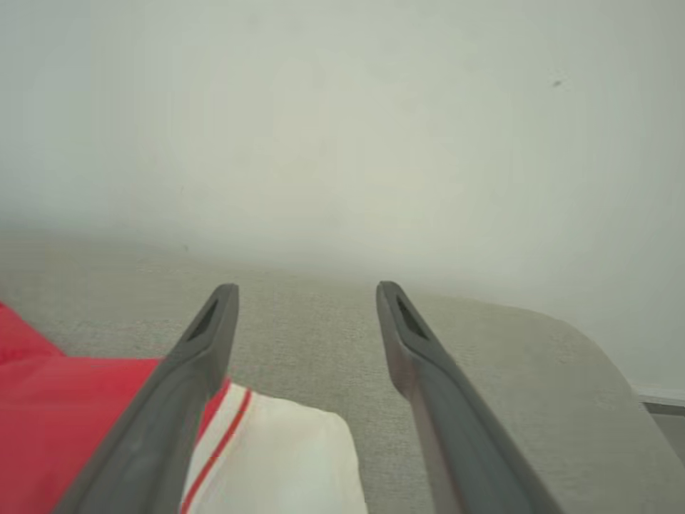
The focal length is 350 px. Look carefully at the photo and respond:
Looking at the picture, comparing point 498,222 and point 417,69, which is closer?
point 417,69

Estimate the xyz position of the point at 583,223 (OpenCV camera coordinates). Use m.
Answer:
(0.297, -0.041, 0.452)

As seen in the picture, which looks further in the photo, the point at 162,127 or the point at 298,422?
the point at 162,127

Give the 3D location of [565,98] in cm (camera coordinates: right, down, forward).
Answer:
(22.9, -16.3, 38.2)

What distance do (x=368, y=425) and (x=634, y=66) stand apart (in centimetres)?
42.6

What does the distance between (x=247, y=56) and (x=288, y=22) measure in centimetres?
5.3

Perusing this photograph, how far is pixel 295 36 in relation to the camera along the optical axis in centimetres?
36.0

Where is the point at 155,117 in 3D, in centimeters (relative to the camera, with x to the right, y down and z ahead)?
(-21.6, -16.1, 40.2)

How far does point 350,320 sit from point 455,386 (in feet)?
0.797

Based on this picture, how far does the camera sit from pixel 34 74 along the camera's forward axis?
377 mm

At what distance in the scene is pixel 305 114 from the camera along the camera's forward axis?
39.8 centimetres

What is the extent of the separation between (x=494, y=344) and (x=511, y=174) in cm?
21.2

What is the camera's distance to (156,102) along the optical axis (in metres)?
0.393

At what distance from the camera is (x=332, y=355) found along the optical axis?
275 millimetres

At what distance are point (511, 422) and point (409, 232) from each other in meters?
0.268

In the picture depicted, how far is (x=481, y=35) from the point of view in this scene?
357mm

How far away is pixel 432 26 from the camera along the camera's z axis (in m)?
0.355

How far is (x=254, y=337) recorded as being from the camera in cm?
27.8

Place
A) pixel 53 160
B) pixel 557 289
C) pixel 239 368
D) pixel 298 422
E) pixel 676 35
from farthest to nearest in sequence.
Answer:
pixel 557 289 > pixel 53 160 > pixel 676 35 > pixel 239 368 > pixel 298 422

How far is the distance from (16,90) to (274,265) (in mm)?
369

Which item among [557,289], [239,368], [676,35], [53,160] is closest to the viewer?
[239,368]

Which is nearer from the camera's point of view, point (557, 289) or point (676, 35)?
point (676, 35)

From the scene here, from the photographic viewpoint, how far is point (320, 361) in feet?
0.873
